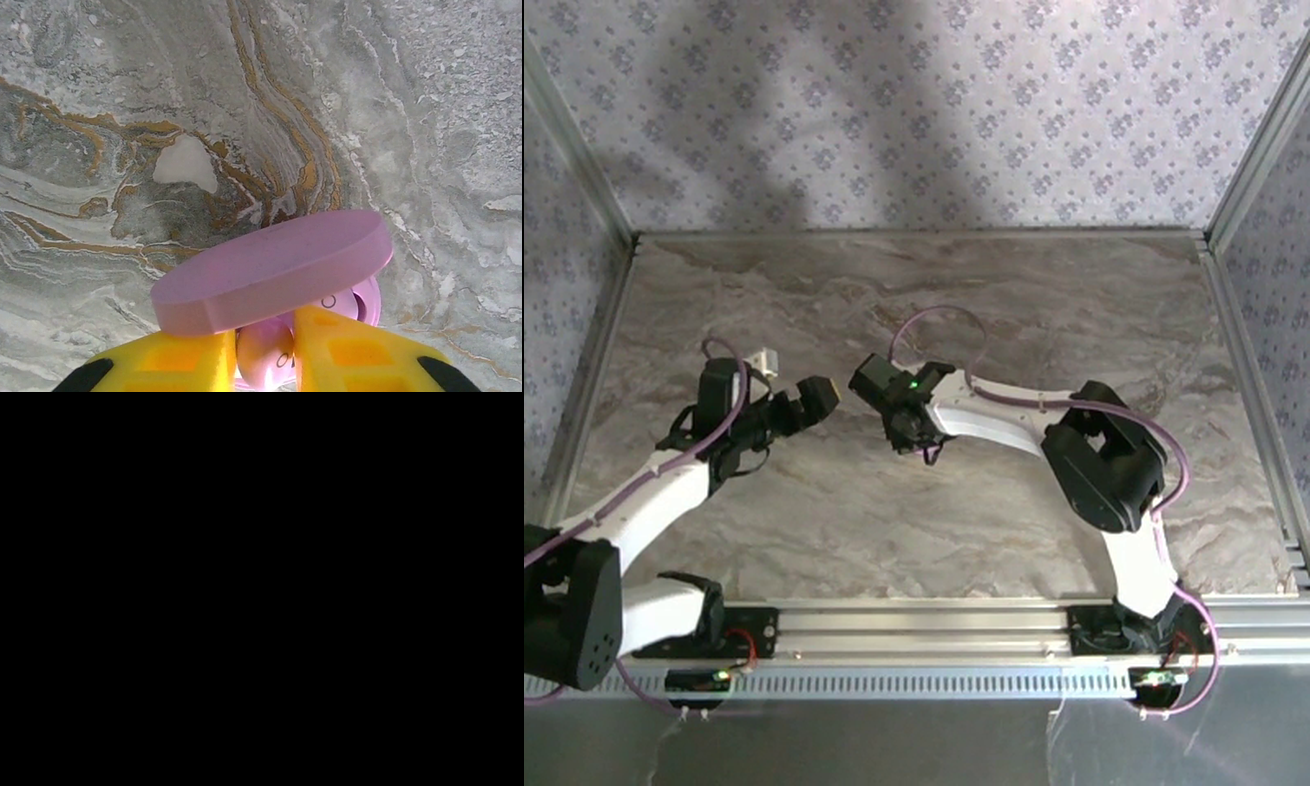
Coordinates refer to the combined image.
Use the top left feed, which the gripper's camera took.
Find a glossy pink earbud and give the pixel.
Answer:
(265, 365)

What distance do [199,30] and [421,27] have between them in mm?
76

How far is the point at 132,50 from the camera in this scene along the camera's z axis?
10.8 cm

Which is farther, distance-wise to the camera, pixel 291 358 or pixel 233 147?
pixel 233 147

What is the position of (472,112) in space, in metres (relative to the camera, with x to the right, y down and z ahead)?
(0.076, -0.030, 0.120)

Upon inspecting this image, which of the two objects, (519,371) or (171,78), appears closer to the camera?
(171,78)

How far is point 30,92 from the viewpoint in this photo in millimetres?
107

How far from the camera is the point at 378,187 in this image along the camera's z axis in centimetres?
12.0

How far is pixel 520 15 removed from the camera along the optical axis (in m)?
0.12

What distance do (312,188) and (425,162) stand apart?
42 mm

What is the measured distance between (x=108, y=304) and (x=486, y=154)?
144 mm

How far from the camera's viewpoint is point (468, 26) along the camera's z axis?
116 mm

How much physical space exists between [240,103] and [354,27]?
1.82 inches

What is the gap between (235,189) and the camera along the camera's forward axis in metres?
0.12

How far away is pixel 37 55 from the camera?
10.6 centimetres

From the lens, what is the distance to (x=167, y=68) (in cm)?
11.0

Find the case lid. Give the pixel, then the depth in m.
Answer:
(274, 268), 0.068 m

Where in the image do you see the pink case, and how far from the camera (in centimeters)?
[370, 300], 10.8 centimeters

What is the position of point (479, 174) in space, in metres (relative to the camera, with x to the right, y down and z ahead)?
(0.080, -0.008, 0.122)

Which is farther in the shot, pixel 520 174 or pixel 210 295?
pixel 520 174
